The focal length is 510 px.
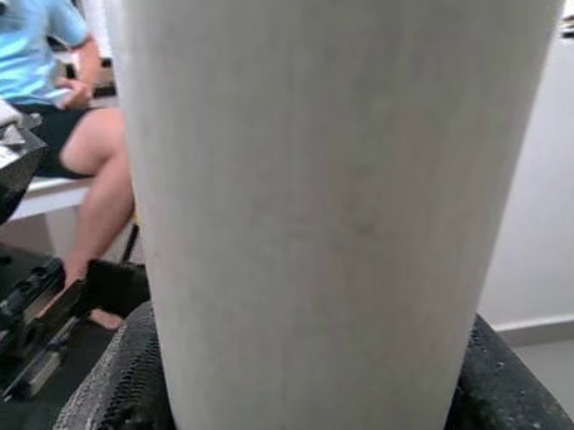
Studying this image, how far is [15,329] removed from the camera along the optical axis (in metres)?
0.17

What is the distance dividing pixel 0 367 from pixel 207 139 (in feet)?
0.51

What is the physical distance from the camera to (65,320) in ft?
0.66

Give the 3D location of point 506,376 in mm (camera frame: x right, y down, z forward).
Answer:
(28, 21, 66)

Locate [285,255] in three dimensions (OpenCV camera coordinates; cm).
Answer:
(0.0, 0.4, 5.6)

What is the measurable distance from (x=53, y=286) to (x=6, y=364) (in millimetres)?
36

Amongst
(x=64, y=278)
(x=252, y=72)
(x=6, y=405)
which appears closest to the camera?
(x=252, y=72)

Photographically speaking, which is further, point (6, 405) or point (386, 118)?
point (6, 405)

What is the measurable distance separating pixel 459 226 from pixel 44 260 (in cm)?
17.4

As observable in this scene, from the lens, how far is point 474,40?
1.96 inches

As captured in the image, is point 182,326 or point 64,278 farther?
point 64,278

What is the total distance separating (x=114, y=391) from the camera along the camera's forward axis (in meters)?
0.06

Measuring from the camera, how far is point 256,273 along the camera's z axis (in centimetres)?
5.6

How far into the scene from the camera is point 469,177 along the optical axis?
0.06 meters

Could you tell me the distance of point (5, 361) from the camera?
16.6 cm

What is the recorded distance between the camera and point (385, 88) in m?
0.05

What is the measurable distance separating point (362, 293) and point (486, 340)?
0.090ft
